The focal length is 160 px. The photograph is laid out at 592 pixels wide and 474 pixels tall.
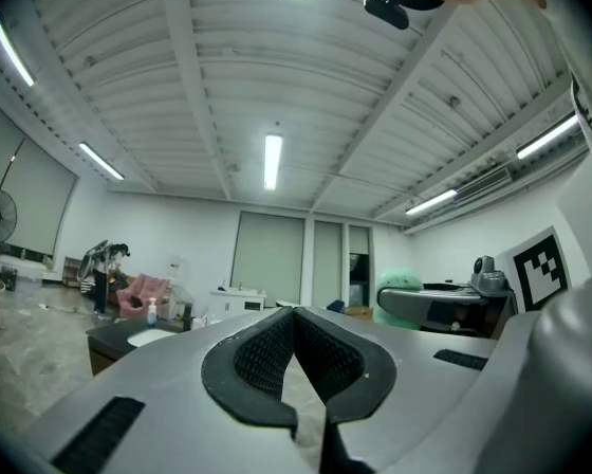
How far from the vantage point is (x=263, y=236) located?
3604 millimetres

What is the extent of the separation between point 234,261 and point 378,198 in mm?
3456

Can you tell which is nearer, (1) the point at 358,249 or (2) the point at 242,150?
(2) the point at 242,150

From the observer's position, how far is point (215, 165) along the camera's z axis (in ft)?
7.031

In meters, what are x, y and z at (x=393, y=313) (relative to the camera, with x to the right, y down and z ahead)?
(0.096, 0.076, 0.137)

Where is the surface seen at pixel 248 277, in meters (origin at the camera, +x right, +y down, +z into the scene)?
(-1.005, 0.885, 3.324)

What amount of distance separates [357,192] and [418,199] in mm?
1331

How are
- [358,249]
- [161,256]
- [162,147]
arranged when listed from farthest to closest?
[358,249], [161,256], [162,147]

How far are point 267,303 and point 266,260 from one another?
0.919m

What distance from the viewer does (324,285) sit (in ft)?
11.849

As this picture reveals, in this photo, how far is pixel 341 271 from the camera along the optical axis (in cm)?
375.7

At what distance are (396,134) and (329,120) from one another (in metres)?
0.906

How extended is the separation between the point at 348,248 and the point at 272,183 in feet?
7.958

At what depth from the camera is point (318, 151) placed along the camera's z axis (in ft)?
6.858

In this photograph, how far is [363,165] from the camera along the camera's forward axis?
7.489 feet

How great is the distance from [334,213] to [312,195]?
2.465ft

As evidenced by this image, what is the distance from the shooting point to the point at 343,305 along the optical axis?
234.5cm

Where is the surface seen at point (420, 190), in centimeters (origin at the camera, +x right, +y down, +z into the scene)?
(231.3, -82.4, 249.4)

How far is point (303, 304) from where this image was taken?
3.330 m

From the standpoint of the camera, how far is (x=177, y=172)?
257.1 cm

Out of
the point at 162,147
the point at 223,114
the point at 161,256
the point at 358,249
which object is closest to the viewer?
the point at 223,114

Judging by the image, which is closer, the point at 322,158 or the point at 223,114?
the point at 223,114

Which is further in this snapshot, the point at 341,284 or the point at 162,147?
the point at 341,284
